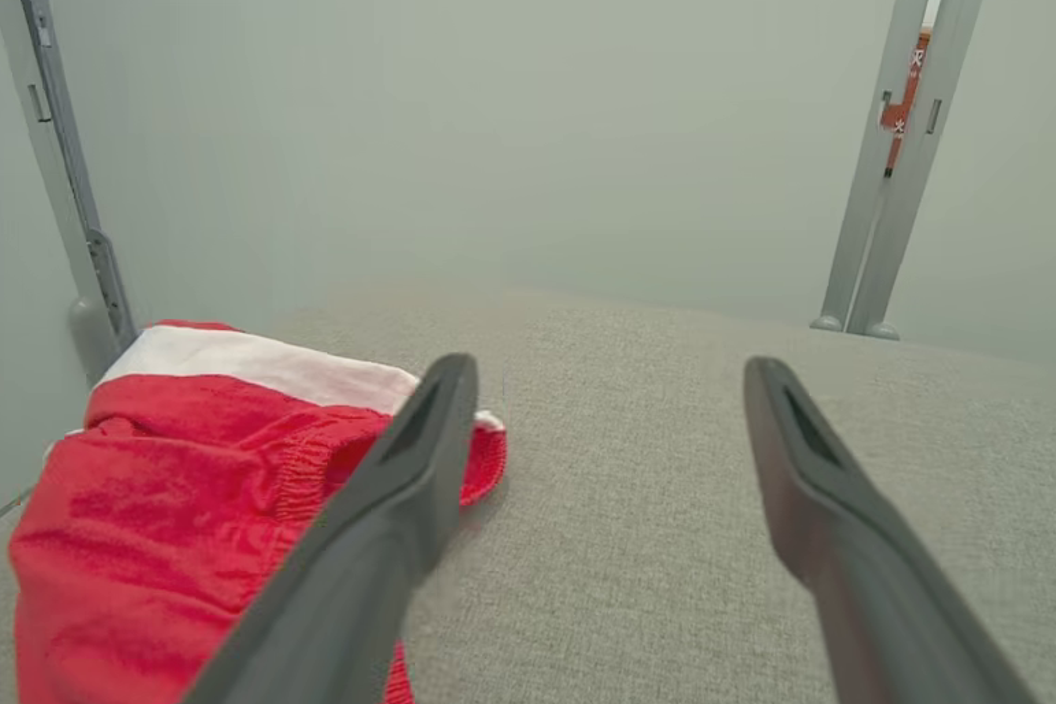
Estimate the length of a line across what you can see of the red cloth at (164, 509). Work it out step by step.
Actual size: about 15.2 cm
Endpoints: (20, 701), (287, 346)
Size in the image = sqrt((287 - 20)^2 + (701 - 346)^2) = 444 px
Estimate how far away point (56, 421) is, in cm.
70.2
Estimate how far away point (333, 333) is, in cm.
45.0
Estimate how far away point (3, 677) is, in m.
0.223
